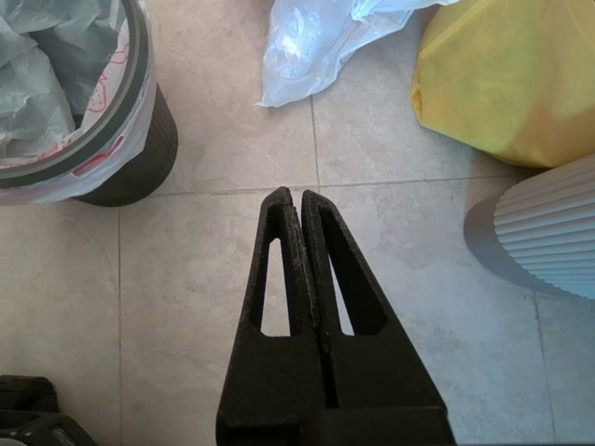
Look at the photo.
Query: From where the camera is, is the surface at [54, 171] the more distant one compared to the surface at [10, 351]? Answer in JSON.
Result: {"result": false}
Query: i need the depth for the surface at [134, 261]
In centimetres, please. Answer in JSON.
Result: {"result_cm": 60.8}
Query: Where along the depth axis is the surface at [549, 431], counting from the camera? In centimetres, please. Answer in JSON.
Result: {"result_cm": 61.4}
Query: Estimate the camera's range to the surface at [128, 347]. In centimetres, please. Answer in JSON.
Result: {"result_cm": 59.1}
